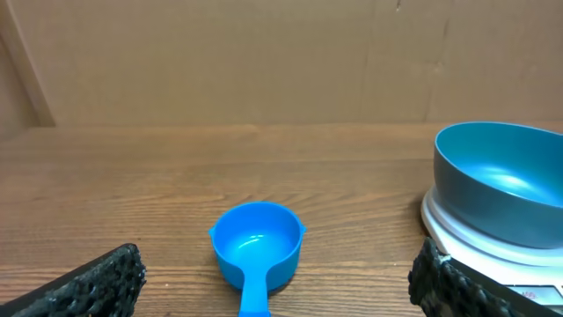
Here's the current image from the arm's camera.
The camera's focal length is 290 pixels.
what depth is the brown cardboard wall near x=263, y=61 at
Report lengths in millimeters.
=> 557mm
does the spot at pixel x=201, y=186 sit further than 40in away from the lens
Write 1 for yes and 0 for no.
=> 0
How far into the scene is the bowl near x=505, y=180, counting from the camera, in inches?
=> 13.7in
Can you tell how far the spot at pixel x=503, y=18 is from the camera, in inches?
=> 20.6in
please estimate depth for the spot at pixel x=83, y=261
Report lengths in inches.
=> 11.9in
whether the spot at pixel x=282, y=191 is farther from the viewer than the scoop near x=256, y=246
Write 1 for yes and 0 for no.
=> 1
